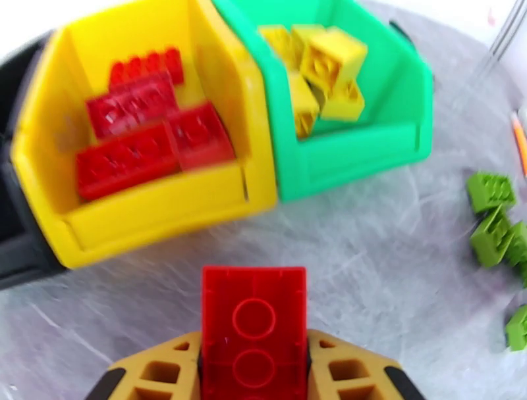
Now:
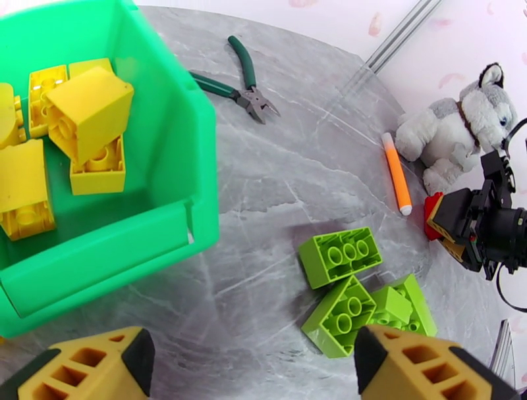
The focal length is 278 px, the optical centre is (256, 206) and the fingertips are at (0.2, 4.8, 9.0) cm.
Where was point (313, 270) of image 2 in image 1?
[477, 196]
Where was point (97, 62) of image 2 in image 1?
[313, 26]
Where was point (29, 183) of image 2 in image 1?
[307, 97]
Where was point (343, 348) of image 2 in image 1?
[496, 255]
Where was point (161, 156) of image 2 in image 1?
[390, 97]
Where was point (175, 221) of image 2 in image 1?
[408, 133]
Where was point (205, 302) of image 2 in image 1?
[414, 205]
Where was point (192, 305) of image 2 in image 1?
[406, 206]
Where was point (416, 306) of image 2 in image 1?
out of view
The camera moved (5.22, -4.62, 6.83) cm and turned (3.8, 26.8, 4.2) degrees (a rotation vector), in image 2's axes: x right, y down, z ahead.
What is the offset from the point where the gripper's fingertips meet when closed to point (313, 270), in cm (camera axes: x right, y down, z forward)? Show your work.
In image 1: (477, 196)
Lens distortion: too large to triangulate
Estimated depth ≈ 17.5 cm
Right of the camera ≈ 3.8 cm
Down from the camera ≈ 4.1 cm
Offset = (right, down, depth) - fingertips = (3.8, 4.1, 17.5) - (0.2, 4.8, 9.0) = (3.6, -0.7, 8.5) cm
Would the fingertips close on that exact spot? no
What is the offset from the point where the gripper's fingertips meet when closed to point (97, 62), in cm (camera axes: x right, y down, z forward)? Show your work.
In image 1: (313, 26)
Lens distortion: too large to triangulate
Estimated depth ≈ 14.7 cm
Right of the camera ≈ -11.0 cm
Down from the camera ≈ -10.0 cm
Offset = (right, down, depth) - fingertips = (-11.0, -10.0, 14.7) - (0.2, 4.8, 9.0) = (-11.2, -14.8, 5.7) cm
Would the fingertips close on that exact spot? no
